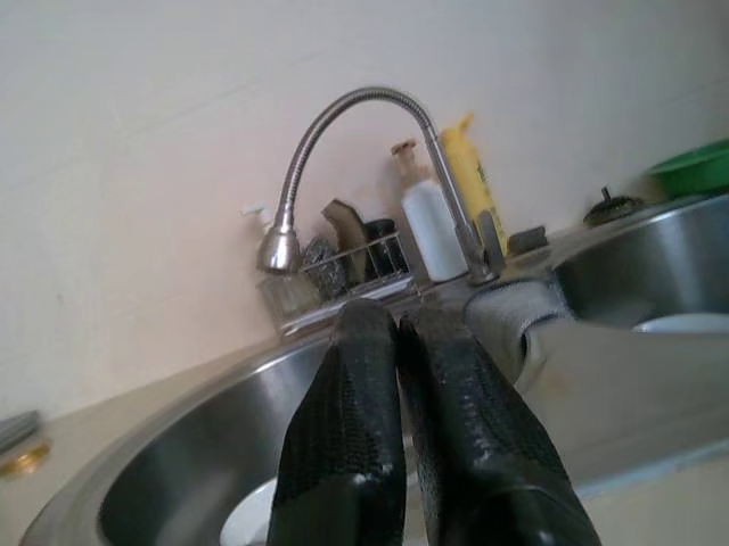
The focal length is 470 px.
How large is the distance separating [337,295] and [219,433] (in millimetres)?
229

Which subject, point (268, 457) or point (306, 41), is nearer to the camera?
point (268, 457)

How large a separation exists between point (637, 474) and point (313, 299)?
0.508 m

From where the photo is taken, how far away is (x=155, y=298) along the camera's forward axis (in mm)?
715

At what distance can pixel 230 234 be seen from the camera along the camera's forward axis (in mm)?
696

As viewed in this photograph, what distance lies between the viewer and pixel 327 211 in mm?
618

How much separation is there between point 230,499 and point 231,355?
0.769ft

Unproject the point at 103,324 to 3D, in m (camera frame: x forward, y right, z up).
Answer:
(0.726, -0.411, -0.080)

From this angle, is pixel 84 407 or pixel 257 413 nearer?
pixel 257 413

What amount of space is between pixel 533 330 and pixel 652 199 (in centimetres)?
40.5

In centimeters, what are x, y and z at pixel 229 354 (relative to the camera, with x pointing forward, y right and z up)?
(70.5, -20.6, -12.3)

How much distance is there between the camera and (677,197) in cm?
59.5

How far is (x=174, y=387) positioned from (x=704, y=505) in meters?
0.621

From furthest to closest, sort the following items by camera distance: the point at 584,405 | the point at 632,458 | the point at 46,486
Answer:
the point at 46,486
the point at 584,405
the point at 632,458

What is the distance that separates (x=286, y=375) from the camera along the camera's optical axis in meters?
0.587

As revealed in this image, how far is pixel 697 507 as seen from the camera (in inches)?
5.96

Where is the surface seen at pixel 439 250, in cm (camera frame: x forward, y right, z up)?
(61.6, 9.8, 3.0)

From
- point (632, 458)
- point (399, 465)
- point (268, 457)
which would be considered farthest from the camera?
point (268, 457)

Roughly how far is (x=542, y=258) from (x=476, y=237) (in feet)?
0.322

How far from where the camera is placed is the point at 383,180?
2.210 ft

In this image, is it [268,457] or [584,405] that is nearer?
[584,405]

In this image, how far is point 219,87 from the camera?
0.674 m

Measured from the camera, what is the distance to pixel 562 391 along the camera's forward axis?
0.842 ft
